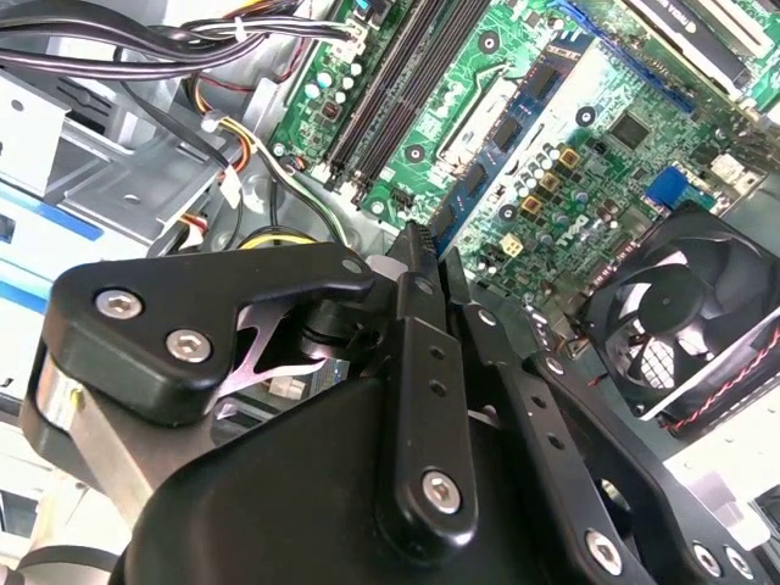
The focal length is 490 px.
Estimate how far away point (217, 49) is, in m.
0.223
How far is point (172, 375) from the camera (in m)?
0.069
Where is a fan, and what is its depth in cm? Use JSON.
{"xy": [697, 285], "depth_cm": 23.7}
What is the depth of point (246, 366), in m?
0.097
